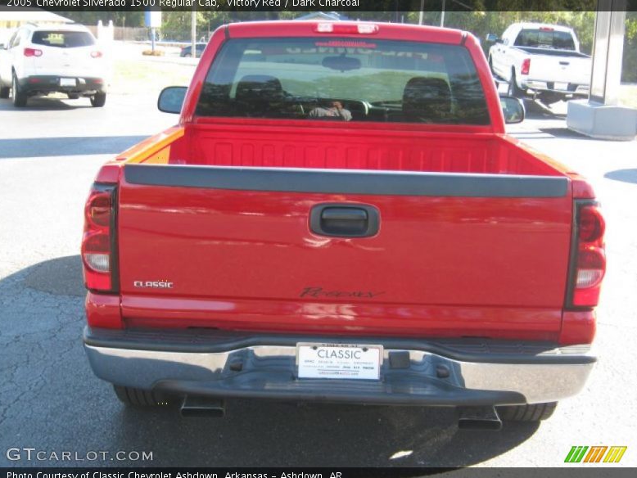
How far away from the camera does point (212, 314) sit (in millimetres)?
3275

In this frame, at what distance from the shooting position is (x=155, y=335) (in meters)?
3.30

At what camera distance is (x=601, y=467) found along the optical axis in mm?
3764

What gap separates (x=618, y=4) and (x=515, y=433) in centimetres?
1518

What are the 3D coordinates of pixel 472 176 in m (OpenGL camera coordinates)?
(0.59, 0.24, -3.13)

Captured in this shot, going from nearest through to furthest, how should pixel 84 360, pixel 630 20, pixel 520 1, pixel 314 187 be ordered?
pixel 314 187 < pixel 84 360 < pixel 630 20 < pixel 520 1

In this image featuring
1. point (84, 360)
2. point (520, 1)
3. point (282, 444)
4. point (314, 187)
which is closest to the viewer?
point (314, 187)

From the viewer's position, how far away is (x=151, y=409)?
13.7 feet

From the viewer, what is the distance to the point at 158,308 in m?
3.28

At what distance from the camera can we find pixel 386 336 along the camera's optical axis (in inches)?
130

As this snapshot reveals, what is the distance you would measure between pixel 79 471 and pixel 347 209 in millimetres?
1684

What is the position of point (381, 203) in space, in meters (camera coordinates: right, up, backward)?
(0.24, 0.14, -3.14)

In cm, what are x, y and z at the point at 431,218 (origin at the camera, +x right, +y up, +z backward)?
(43, 8, -313)

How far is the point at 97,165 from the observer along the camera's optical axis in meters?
11.5

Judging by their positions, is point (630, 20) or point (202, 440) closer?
point (202, 440)

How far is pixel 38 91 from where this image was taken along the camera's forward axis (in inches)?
735

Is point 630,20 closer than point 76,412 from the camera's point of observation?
No

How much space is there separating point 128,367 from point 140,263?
1.41ft

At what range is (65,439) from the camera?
3870 mm

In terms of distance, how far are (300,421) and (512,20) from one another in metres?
46.0

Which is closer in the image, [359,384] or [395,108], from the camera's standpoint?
[359,384]

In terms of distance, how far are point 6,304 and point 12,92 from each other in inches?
612

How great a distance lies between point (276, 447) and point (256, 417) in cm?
33
